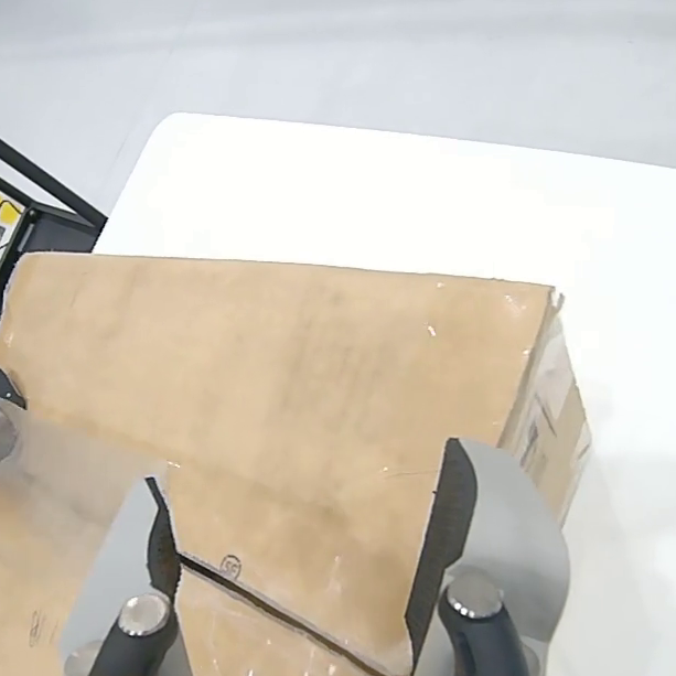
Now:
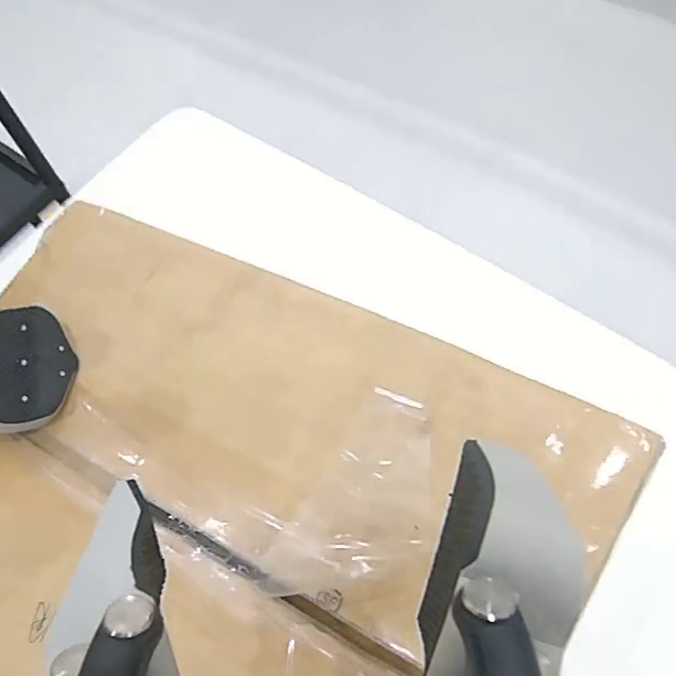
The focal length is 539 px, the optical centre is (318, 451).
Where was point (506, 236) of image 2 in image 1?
[586, 104]
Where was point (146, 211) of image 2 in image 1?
[156, 230]
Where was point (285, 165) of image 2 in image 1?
[260, 134]
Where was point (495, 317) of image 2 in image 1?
[492, 206]
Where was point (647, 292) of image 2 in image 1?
out of view
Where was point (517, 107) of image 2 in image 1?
out of view
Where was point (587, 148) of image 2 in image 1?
out of view
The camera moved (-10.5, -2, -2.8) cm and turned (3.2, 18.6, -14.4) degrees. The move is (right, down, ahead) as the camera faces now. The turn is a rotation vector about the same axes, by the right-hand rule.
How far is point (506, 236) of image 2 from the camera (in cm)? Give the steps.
In image 1: (586, 104)
Lens distortion: too large to triangulate
Depth by eye: about 115.1 cm
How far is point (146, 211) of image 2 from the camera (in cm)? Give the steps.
In image 1: (156, 230)
Lens distortion: too large to triangulate
Depth by eye: about 51.0 cm
